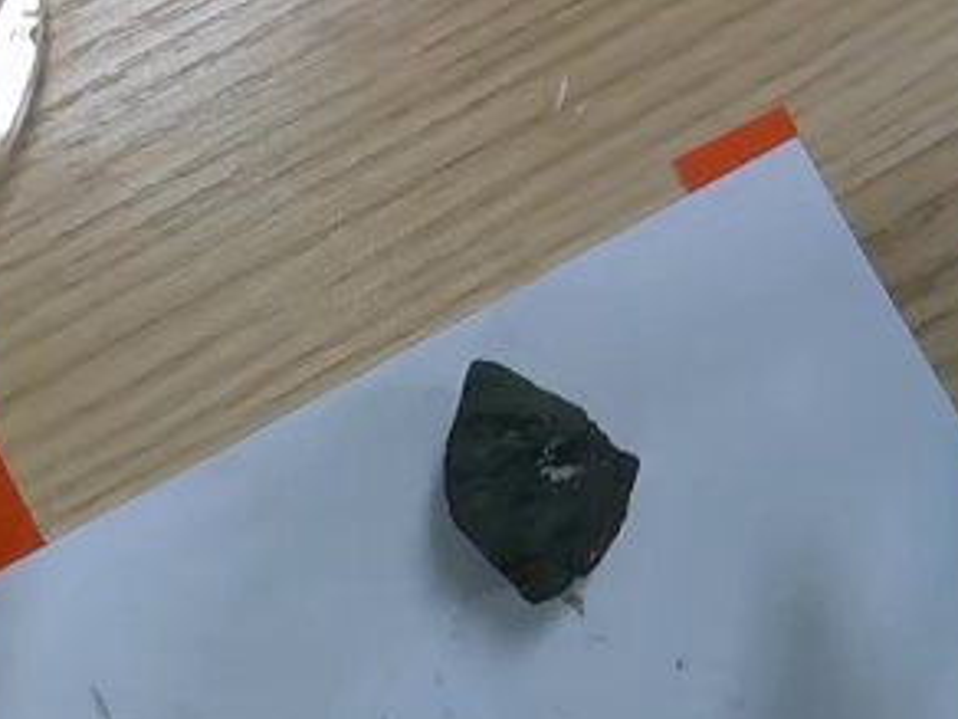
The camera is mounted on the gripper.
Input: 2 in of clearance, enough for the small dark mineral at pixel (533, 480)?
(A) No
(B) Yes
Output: B
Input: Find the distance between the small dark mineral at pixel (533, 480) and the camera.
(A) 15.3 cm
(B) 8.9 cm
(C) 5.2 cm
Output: A
